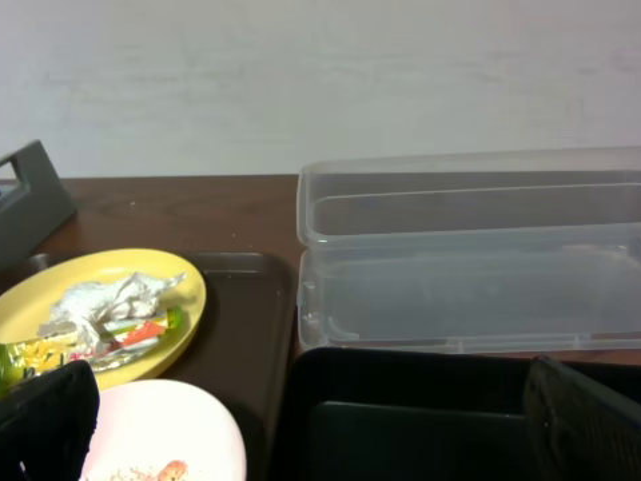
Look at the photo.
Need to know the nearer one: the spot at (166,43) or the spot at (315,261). spot at (315,261)
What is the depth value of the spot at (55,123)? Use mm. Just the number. 600
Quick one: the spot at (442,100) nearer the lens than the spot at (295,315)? No.
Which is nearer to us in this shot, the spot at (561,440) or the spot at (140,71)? spot at (561,440)
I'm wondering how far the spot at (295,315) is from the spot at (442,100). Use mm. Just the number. 354
